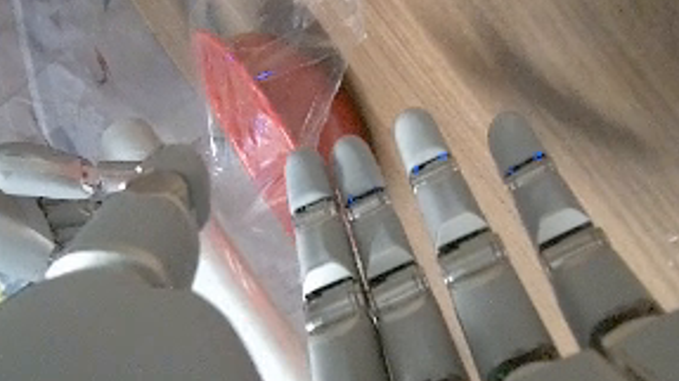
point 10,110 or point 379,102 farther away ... Point 10,110.
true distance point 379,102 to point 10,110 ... 65 centimetres.
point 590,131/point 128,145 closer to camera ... Point 590,131.
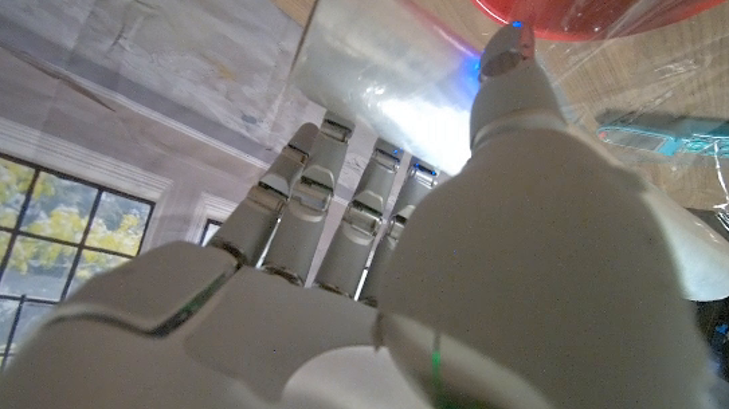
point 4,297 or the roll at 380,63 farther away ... Point 4,297.
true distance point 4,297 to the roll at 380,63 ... 45 centimetres.
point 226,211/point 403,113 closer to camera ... Point 403,113.
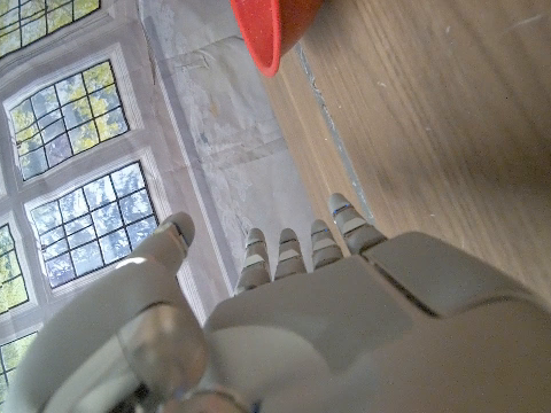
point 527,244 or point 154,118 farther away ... Point 154,118.
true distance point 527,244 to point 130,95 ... 63 centimetres.
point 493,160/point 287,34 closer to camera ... Point 493,160.
